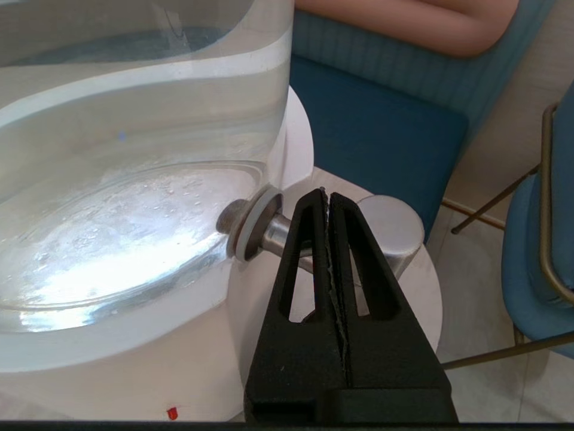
What's the z-distance of the brushed-silver dispenser tap seen at (393, 224) from the camera? Report lengths in cm. Answer in JSON.
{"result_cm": 12.5}

What's the z-distance of the spot at pixel (540, 255) from the camera? Report lengths in cm. Answer in JSON.
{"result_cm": 66.4}

What's the z-distance of the spot at pixel (518, 21) from the camera? Report lengths in cm. Answer in JSON.
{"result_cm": 87.0}

